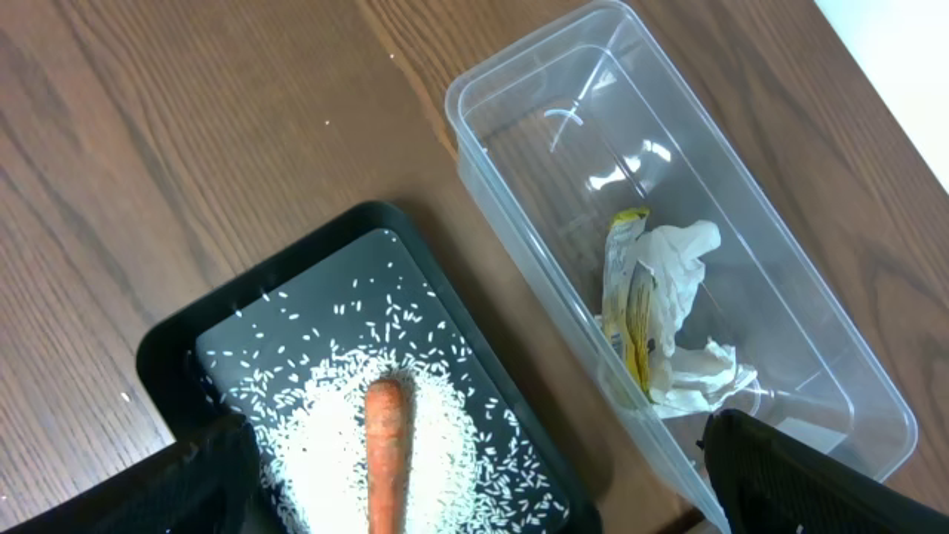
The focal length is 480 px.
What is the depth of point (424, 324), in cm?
34.3
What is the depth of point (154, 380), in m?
0.31
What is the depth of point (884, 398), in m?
0.28
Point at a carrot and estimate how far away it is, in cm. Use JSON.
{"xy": [387, 417], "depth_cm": 31.4}
